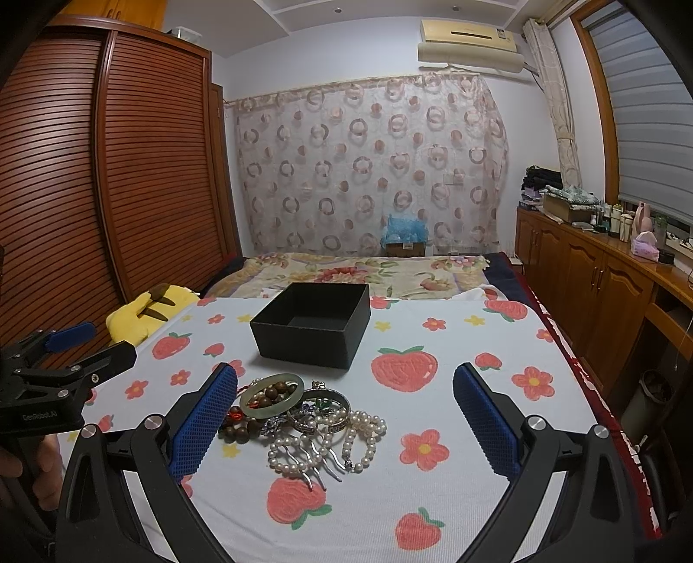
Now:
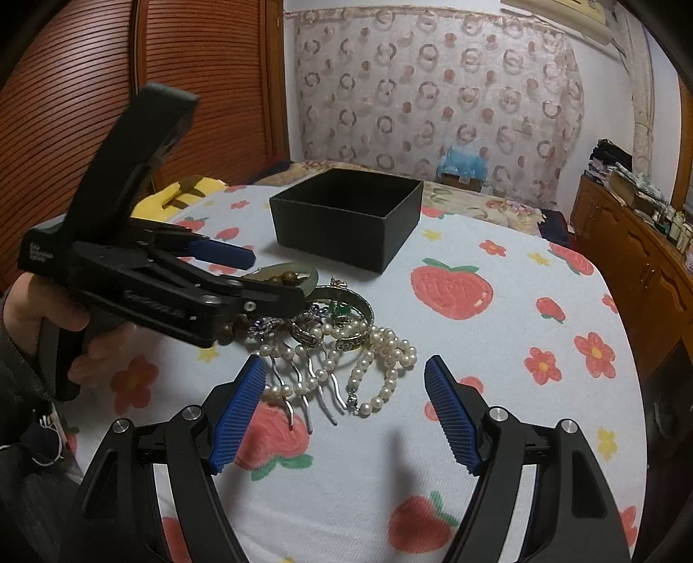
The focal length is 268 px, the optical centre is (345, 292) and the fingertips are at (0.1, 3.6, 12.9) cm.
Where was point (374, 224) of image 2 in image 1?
[336, 336]
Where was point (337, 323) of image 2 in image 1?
[324, 414]
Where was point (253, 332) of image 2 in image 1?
[265, 431]
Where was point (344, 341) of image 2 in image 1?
[334, 426]
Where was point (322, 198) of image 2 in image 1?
[289, 311]
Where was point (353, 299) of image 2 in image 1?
[332, 395]
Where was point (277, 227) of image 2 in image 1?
[260, 345]
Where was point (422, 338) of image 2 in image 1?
[387, 411]
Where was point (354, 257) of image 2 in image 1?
[325, 361]
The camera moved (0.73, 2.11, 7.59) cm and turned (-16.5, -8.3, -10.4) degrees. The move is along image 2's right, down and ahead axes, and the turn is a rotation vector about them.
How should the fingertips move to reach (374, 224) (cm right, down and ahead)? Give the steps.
Same point in image 1: (336, 336)
Lens distortion: too large to triangulate
Depth ~ 21.5 cm
Right of the camera ~ 2.4 cm
Down from the camera ~ -5.6 cm
Offset = (right, down, depth) - fingertips = (2.4, -5.6, 21.5) - (0.1, 3.6, 12.9) = (2.3, -9.2, 8.6) cm
Would the fingertips close on that exact spot? no
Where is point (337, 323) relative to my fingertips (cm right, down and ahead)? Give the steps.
Same point in image 1: (324, 414)
Lens distortion: too large to triangulate
Depth ~ 18.3 cm
Right of the camera = (x - centre x) * depth / focal length = (337 - 345) * 18.3 / 268 = -0.5 cm
Down from the camera = (y - centre y) * depth / focal length = (323 - 292) * 18.3 / 268 = 2.1 cm
Offset = (right, down, depth) - fingertips = (-0.5, 2.1, 18.3) - (0.1, 3.6, 12.9) = (-0.6, -1.5, 5.4) cm
Would the fingertips close on that exact spot? no
